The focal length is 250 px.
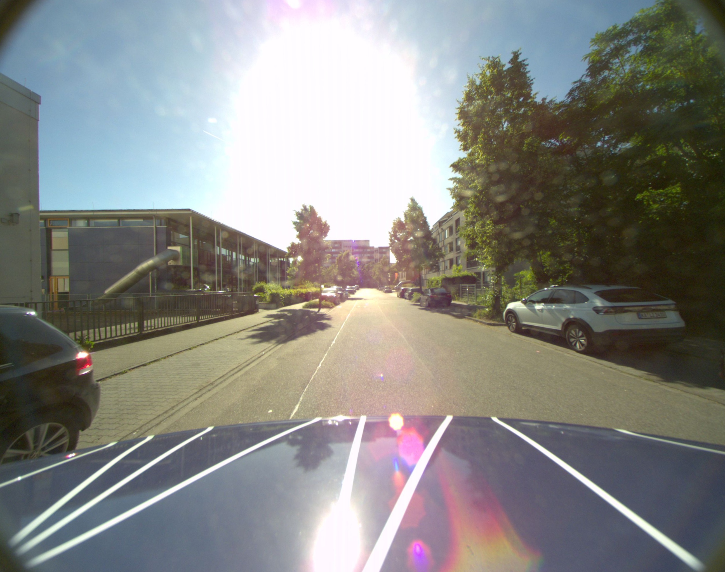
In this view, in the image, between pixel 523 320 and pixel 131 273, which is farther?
pixel 131 273

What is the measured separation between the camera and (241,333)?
29.9 ft

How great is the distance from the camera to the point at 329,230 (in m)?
19.6

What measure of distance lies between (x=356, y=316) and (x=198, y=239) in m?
17.4

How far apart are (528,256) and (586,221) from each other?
14.4ft

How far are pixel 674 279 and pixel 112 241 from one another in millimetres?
29543

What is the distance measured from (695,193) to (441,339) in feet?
25.5

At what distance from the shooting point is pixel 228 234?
24507 millimetres

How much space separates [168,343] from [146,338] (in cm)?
68

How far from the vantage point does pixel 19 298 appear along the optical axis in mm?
8401

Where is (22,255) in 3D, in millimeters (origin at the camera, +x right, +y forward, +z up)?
(-11360, 8473, 1114)

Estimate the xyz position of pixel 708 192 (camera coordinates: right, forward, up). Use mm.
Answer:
(8959, 6610, 2497)

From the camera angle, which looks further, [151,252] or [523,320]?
[151,252]

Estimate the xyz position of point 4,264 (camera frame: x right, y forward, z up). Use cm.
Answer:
(-1135, 804, 79)

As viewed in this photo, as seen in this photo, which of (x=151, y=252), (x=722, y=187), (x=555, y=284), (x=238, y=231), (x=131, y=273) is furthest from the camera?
(x=238, y=231)

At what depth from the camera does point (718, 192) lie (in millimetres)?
6426

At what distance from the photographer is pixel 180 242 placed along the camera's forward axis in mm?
22391

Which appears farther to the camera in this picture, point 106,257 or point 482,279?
point 482,279

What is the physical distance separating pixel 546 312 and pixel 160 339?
11233mm

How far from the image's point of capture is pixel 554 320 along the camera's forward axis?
6.35m

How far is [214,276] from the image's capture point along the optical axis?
82.2 feet

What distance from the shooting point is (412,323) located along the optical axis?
37.4 feet

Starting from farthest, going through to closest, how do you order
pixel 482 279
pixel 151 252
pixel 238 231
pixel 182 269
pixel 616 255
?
pixel 482 279 > pixel 238 231 > pixel 182 269 > pixel 151 252 > pixel 616 255
